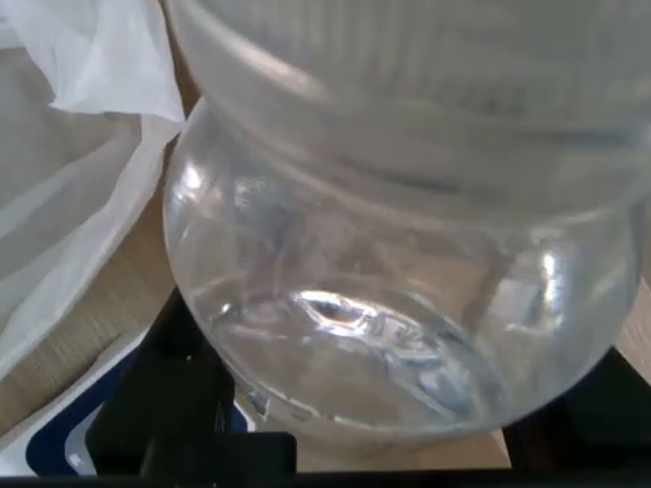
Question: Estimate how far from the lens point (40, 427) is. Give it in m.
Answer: The camera is 0.212 metres from point (40, 427).

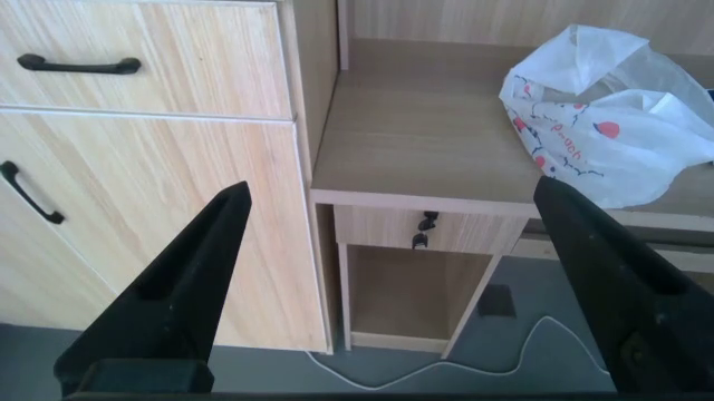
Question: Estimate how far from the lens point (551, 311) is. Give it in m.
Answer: The camera is 1.113 metres from point (551, 311).

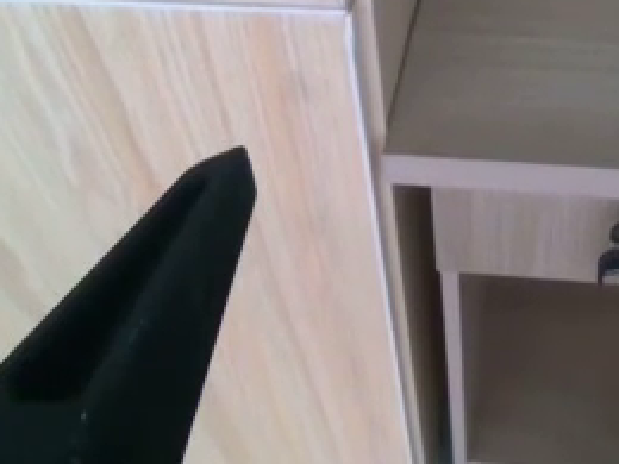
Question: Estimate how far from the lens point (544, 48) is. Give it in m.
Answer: The camera is 0.549 metres from point (544, 48).

